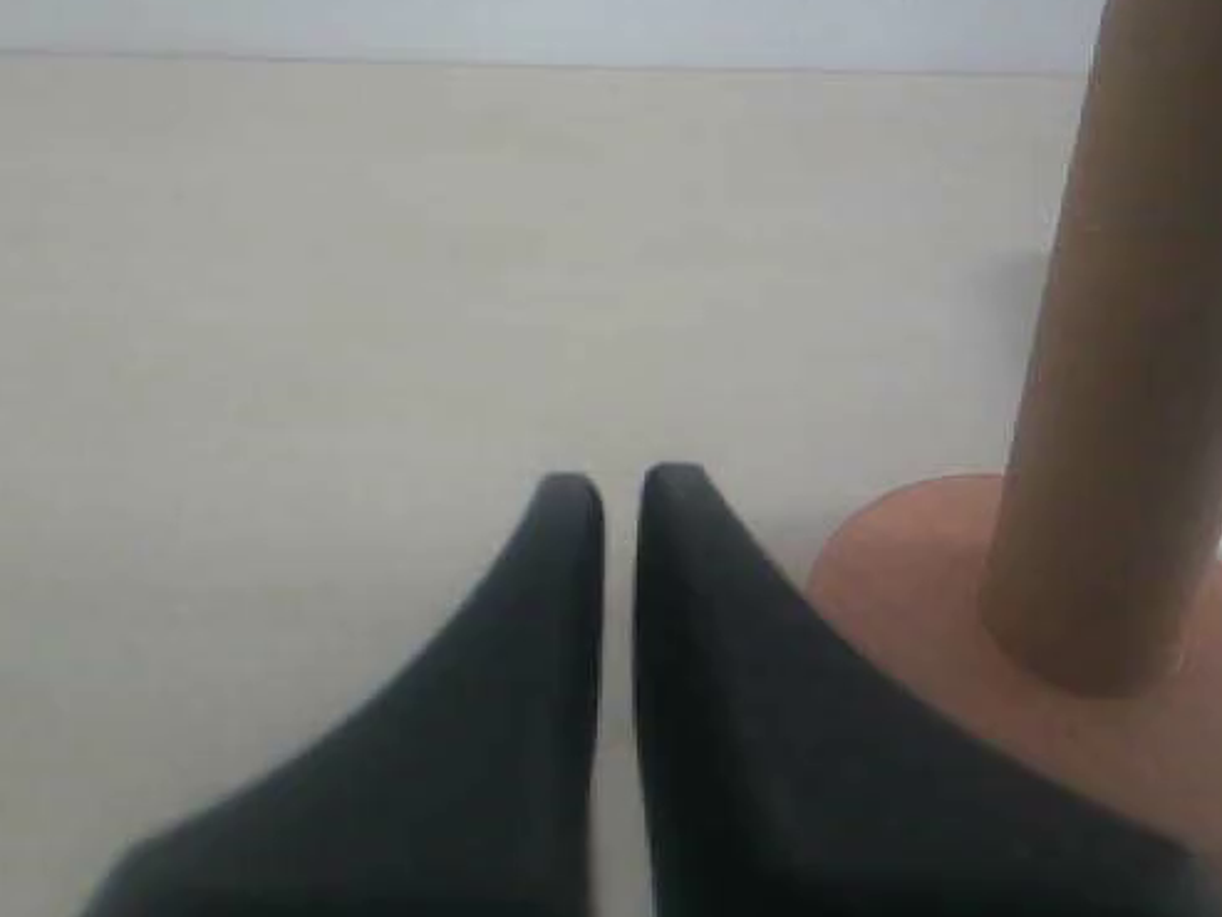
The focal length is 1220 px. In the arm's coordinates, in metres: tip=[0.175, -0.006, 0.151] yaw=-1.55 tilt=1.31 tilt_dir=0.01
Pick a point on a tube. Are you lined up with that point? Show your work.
Tube: pixel (1186, 221)
Spot straight below the gripper: below the picture
Gap right in the picture ≈ 0.107 m
Gap up in the picture ≈ 0.119 m
Picture right, in the arm's axes = (cos(yaw), sin(yaw)) = (cos(-1.55), sin(-1.55)) = (0.021, -1.000)
Picture up, in the arm's axes = (-sin(yaw), cos(yaw)) = (1.000, 0.021)
Move = gap right × picture right + gap up × picture up = 0.107 × (0.021, -1.000) + 0.119 × (1.000, 0.021) = (0.121, -0.105) m
Goal = tip + move = (0.175, -0.006) + (0.121, -0.105) = (0.296, -0.111) m
Distance to move = √(0.121² + (-0.105)²) = 0.160 m
Lined up (within 0.02 m)? 0.160 ≥ 0.02, so no
